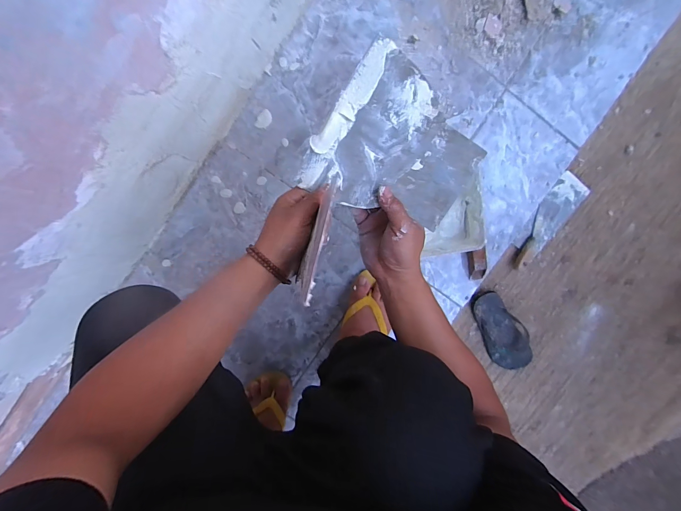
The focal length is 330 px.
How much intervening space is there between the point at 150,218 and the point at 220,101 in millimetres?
238

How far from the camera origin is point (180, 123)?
1.576 feet

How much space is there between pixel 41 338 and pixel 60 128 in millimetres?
369

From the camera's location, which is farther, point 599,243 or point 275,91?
point 599,243

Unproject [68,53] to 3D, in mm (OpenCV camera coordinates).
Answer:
(-229, -170, 275)

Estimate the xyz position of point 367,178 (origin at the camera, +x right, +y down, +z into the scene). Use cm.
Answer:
(3.3, -9.3, 39.9)

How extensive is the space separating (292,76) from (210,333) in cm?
51.0

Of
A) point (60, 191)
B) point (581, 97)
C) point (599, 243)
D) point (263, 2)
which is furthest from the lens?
point (599, 243)

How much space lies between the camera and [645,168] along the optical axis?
71.0 cm

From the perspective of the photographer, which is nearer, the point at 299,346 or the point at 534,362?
the point at 299,346

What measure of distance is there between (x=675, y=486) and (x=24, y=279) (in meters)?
1.643

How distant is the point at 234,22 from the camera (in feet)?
1.466

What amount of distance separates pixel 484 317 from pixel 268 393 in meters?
0.499

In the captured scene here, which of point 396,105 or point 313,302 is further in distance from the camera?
point 313,302

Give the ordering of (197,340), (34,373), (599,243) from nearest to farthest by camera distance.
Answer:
(197,340) → (34,373) → (599,243)

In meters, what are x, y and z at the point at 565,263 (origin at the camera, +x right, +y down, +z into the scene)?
(0.515, 0.019, 0.751)

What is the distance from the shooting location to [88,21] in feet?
0.904

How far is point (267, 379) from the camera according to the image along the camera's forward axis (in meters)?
0.671

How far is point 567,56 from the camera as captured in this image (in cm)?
64.3

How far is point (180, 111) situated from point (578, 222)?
0.818 m

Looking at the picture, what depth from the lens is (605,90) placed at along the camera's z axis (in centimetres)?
65.2

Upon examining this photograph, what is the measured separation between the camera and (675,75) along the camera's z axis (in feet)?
2.245

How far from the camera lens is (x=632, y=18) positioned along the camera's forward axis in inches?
25.29
